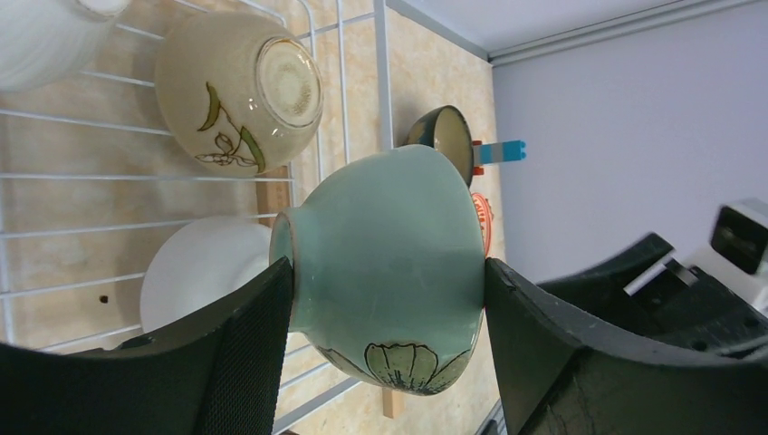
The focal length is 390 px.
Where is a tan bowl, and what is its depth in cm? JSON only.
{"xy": [238, 88], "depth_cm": 23.4}
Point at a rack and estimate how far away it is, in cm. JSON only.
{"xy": [24, 236], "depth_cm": 21.4}
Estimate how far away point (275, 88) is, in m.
0.251
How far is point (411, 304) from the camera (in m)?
0.139
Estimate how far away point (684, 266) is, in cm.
29.7
